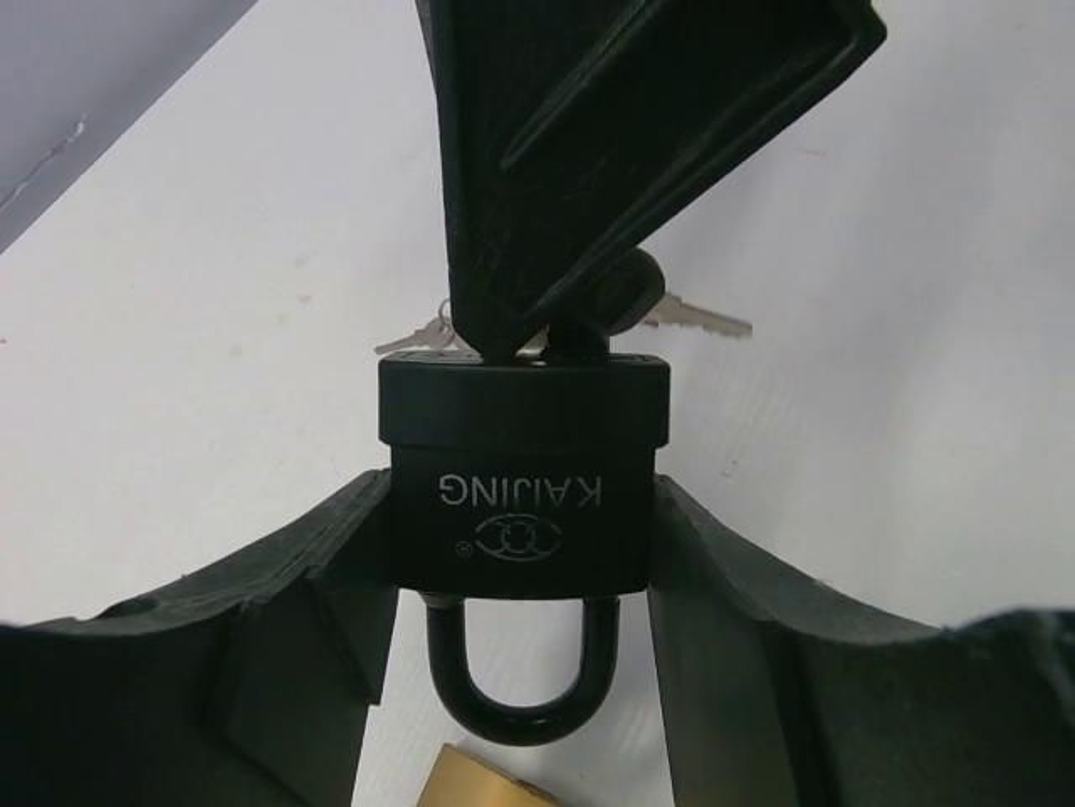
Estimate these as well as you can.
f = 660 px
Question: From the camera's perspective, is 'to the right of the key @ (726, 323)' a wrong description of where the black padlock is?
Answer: yes

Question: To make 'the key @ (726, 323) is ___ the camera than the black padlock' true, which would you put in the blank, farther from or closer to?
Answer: farther from

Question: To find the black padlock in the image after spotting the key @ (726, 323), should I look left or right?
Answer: left

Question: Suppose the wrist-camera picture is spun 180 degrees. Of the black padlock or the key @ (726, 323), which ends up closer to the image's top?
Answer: the black padlock

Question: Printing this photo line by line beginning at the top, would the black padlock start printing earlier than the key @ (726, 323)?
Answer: no

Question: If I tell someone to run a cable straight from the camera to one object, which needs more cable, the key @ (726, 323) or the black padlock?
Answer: the key

